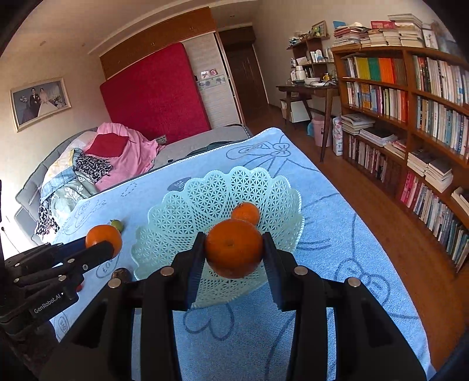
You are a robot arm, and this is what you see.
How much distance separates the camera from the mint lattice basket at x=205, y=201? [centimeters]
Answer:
Roughly 29.1 centimeters from the viewpoint.
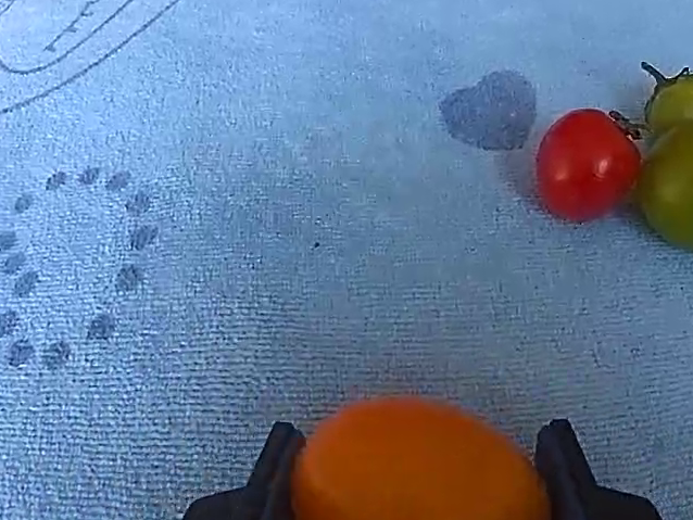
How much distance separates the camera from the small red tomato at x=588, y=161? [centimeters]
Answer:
Roughly 15.8 centimeters from the viewpoint.
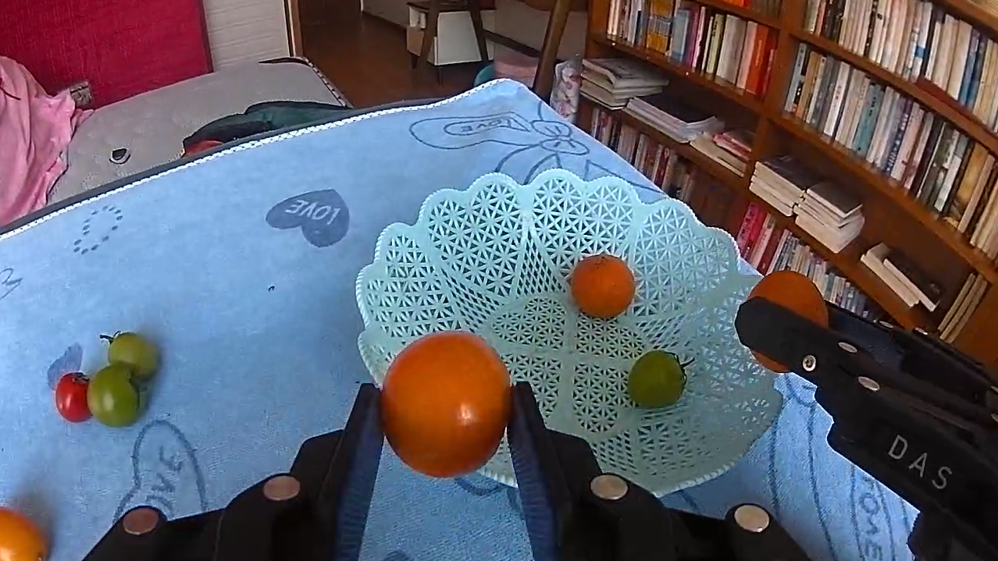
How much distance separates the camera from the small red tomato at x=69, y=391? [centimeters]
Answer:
Roughly 20.1 centimeters from the viewpoint.
